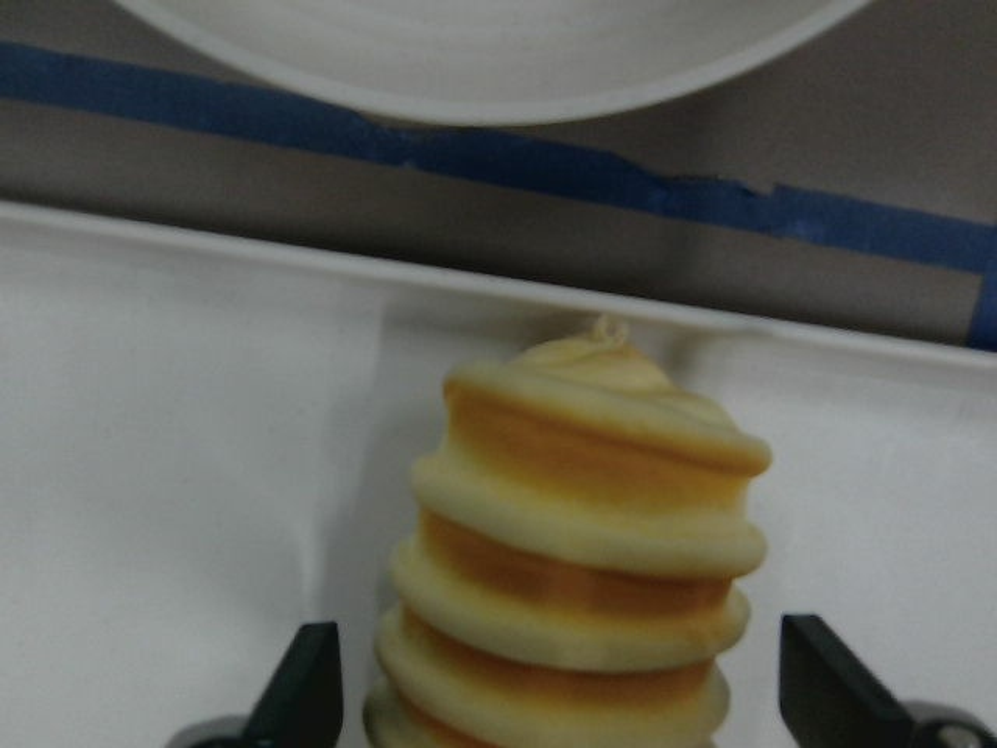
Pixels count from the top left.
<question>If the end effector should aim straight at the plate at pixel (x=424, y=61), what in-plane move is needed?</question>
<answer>Left 2.5 centimeters and up 11.4 centimeters.</answer>
